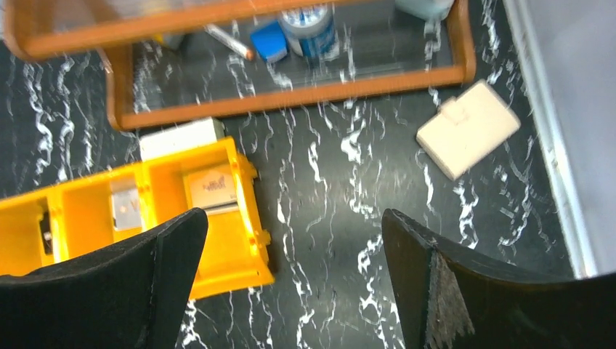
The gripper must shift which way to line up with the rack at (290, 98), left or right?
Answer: left
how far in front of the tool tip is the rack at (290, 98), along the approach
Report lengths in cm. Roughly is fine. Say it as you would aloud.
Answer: twenty-seven centimetres
